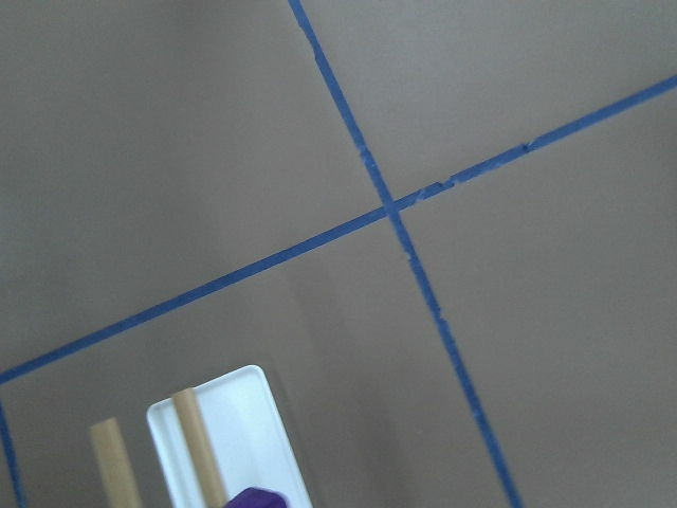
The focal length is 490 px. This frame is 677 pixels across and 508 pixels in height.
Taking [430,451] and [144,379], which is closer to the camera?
[430,451]

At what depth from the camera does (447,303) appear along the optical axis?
1.378 ft

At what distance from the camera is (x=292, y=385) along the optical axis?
424 millimetres

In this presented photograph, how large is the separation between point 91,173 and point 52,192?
0.141 feet

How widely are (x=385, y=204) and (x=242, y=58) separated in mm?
199

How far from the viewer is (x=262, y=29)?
47.1 cm

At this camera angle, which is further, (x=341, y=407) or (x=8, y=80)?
(x=8, y=80)

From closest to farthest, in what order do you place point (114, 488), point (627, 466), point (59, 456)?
1. point (114, 488)
2. point (627, 466)
3. point (59, 456)

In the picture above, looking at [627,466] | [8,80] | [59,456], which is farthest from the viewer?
[8,80]

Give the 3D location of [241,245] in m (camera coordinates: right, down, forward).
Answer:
(-0.089, -0.007, 0.446)

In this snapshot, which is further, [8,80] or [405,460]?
[8,80]

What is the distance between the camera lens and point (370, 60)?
456 millimetres

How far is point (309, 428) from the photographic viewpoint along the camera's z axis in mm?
418

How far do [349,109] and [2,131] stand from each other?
0.349 m

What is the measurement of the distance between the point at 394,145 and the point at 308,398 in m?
0.236

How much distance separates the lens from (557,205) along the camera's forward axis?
421mm

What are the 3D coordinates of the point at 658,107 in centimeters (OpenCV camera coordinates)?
(27.6, -12.6, 42.3)

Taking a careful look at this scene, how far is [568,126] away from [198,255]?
35.0cm

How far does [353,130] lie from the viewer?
0.449m

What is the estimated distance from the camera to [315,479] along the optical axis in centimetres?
41.2

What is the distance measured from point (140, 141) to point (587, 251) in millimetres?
419

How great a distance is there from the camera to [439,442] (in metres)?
0.405

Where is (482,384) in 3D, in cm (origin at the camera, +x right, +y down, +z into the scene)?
(11.9, 11.0, 40.8)
